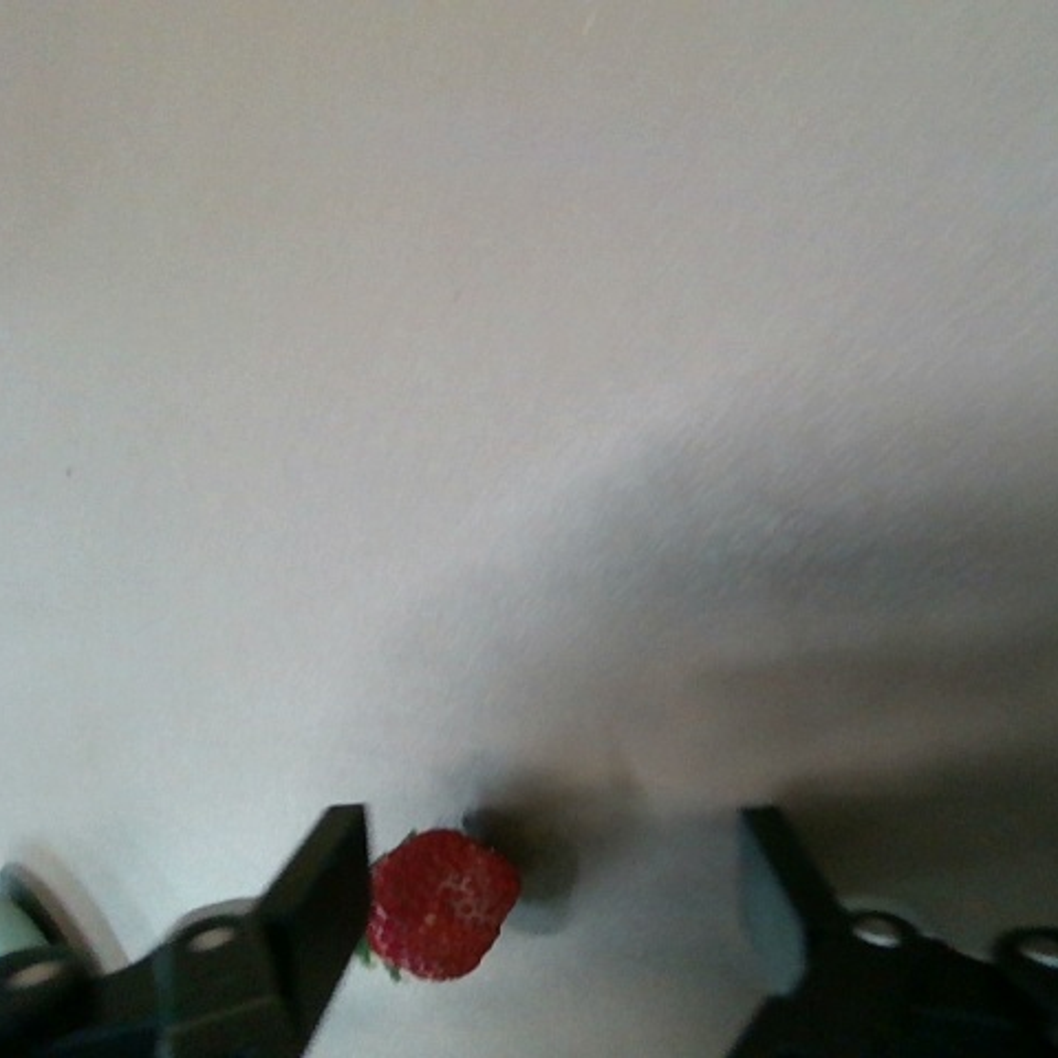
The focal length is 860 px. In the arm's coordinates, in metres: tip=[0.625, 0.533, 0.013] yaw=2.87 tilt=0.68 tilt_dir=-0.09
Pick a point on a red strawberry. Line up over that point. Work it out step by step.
Red strawberry: at (444, 891)
Where the gripper would land: (606, 811)
Error right in the image ≈ -0.020 m
Error up in the image ≈ -0.012 m
Image right, in the arm's axes = (cos(yaw), sin(yaw)) = (cos(2.87), sin(2.87)) = (-0.963, 0.268)
Image up, in the arm's axes = (-sin(yaw), cos(yaw)) = (-0.268, -0.963)
Move = error right × image right + error up × image up = -0.020 × (-0.963, 0.268) + (-0.012) × (-0.268, -0.963) = (0.022, 0.006) m
Goal = tip + move = (0.625, 0.533) + (0.022, 0.006) = (0.647, 0.539) m
Distance to move = √(0.022² + 0.006²) = 0.023 m
Lined up before the move (within 0.02 m)? 0.023 ≥ 0.02, so no
